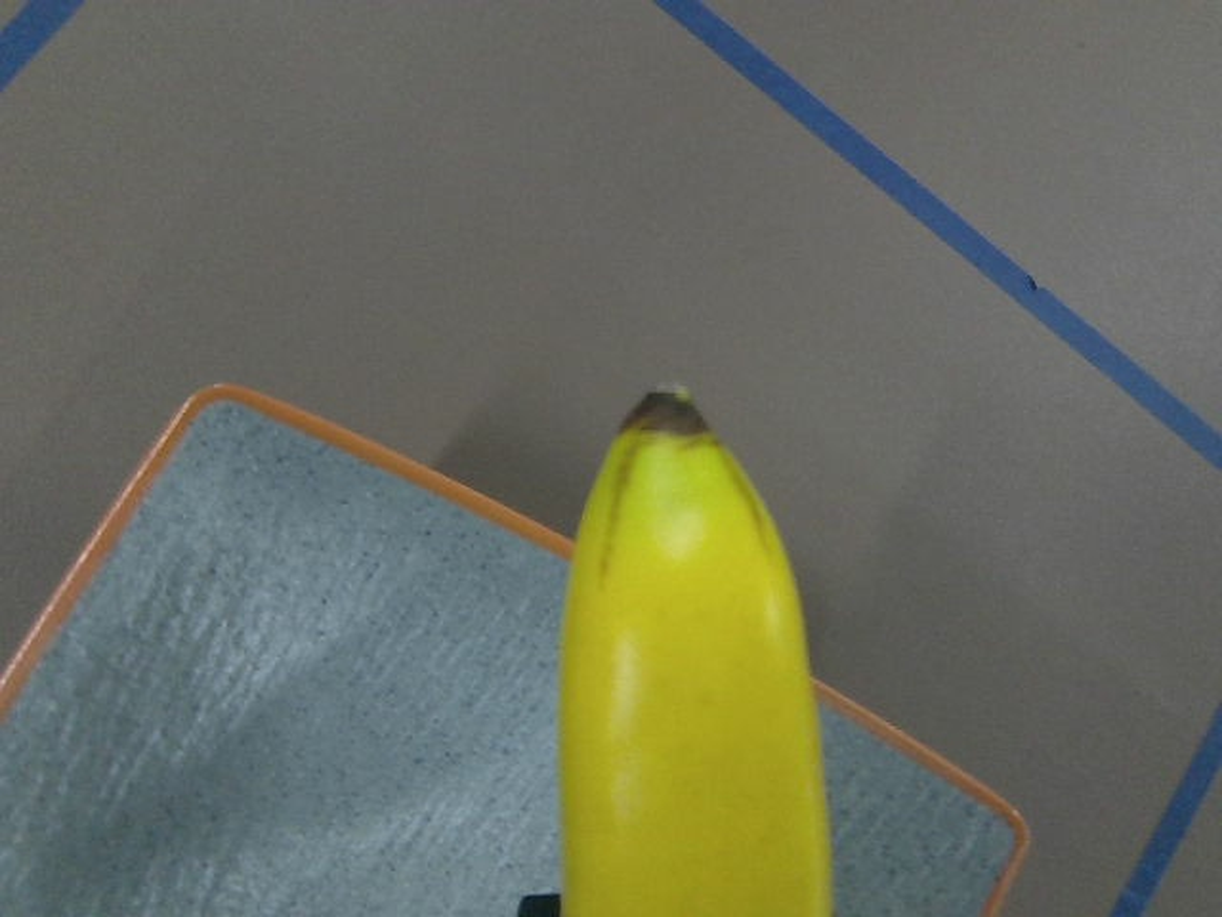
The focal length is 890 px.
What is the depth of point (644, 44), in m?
0.269
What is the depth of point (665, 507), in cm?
13.3
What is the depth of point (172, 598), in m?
0.184
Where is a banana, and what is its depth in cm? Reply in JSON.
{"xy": [694, 801], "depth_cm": 12.0}
